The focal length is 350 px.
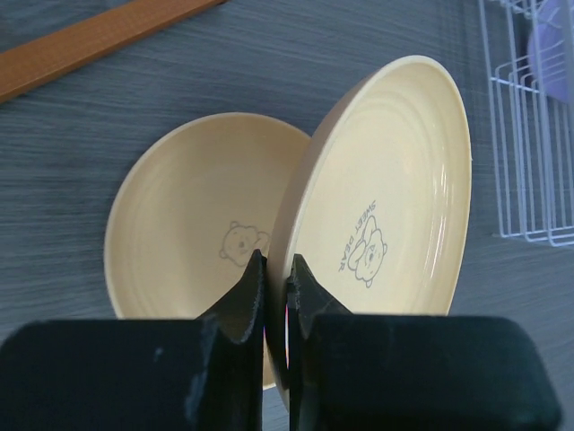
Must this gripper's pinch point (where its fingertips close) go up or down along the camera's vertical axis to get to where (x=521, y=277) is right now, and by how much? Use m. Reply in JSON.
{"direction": "down", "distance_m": 0.063}

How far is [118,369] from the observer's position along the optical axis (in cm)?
3.1

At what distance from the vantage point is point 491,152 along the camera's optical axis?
0.452 m

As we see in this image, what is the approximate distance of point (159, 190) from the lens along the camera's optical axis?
9.06 inches

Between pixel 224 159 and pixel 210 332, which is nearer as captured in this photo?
pixel 210 332

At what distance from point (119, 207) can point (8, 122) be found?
0.084m

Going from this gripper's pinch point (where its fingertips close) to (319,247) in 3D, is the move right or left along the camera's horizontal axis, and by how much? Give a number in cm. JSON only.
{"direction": "right", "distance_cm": 1.9}

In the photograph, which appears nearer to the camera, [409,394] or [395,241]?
[409,394]

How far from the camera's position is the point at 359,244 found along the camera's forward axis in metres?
0.201

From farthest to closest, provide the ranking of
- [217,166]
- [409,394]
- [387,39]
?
1. [387,39]
2. [217,166]
3. [409,394]

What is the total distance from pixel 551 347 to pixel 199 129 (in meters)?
0.556

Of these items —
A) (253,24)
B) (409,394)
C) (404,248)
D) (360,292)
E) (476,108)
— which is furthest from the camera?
(476,108)

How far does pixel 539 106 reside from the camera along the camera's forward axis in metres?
0.522

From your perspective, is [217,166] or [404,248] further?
[217,166]

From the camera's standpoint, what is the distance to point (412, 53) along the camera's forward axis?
389 mm

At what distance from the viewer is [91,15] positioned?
9.07 inches

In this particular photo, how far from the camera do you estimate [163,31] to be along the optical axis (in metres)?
0.255

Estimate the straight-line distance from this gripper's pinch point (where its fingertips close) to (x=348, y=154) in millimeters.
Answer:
67

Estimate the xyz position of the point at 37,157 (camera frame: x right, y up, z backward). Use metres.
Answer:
(-0.153, 0.036, -0.212)

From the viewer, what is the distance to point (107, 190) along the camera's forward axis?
0.230m

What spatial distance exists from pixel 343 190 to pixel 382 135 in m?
0.040

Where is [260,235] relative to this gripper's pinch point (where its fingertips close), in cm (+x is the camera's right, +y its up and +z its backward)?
(-1.7, 0.4, -12.0)

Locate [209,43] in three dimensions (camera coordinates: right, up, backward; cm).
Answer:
(-6.1, 13.5, -27.2)

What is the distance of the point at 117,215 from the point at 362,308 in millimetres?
155

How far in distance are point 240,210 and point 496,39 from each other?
0.452 meters

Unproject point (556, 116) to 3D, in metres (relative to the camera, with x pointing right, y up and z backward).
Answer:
(0.420, 0.158, -0.544)
